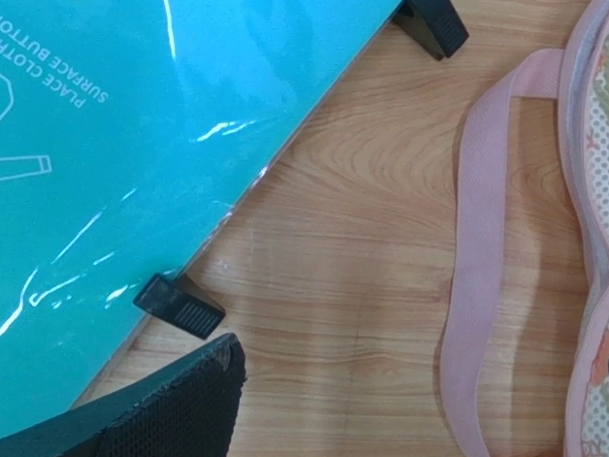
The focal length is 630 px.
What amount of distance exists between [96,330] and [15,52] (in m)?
0.091

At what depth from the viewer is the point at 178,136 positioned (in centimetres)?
22.0

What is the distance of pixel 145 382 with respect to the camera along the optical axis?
11.8 cm

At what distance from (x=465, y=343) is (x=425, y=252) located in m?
0.043

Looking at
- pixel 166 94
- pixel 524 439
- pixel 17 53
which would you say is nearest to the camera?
pixel 17 53

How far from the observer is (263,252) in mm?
263

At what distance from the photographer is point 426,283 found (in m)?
0.260

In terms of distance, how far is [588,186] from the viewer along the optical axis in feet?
0.738

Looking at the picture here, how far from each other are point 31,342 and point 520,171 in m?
0.194

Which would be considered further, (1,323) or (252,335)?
(252,335)

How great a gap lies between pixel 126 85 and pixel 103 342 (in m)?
0.088

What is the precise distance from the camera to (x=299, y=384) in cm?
26.0

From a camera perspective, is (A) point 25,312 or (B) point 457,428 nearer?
(A) point 25,312

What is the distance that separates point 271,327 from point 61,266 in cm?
8.1

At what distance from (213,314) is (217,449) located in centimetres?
10.6

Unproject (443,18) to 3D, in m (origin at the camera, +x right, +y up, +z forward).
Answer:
(0.053, 0.079, 0.238)

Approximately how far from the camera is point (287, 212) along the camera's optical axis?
264mm

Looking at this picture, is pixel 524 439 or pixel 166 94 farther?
pixel 524 439

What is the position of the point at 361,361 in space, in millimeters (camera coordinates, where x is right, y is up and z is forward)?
(24, -55, 259)

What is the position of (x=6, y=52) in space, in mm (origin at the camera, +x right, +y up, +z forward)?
(-79, 47, 193)

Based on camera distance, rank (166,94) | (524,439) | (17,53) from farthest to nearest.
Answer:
(524,439), (166,94), (17,53)

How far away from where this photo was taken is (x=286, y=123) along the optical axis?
0.233m

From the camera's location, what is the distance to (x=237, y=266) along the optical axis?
26.3 cm
